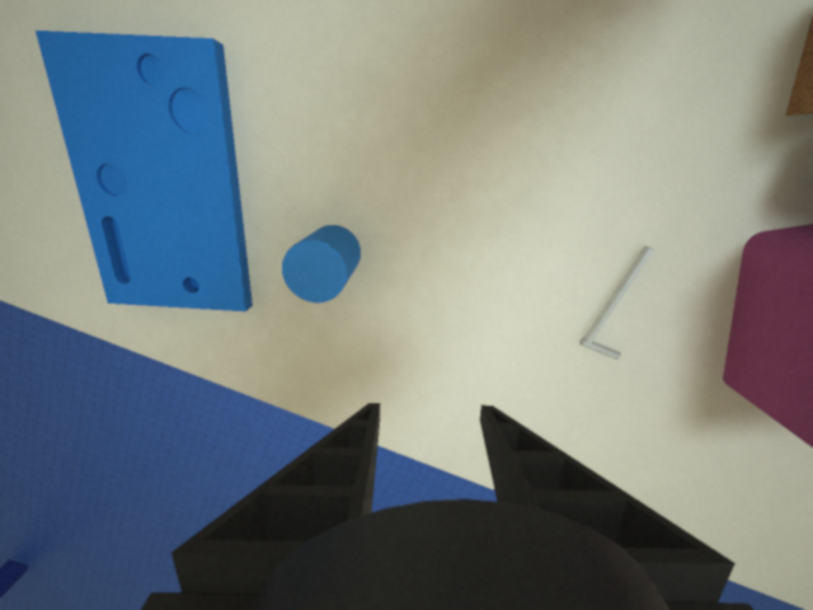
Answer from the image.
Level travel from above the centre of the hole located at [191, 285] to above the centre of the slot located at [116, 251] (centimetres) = 5.6
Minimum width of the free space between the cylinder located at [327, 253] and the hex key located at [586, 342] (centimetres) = 18.3
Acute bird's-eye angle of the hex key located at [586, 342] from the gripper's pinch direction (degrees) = 69
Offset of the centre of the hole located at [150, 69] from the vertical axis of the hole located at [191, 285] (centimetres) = 13.7
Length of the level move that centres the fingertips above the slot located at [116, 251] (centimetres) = 22.6
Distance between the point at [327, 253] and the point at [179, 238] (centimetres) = 12.3
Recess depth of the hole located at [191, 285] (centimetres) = 1.0
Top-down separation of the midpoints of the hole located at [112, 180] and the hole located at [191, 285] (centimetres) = 8.3
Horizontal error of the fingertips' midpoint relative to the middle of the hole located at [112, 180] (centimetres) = 22.6
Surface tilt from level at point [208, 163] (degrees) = 0
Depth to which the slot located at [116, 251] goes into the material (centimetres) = 1.0
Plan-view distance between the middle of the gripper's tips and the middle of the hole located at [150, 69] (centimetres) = 22.0
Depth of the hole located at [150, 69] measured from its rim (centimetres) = 0.4
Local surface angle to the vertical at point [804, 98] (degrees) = 0
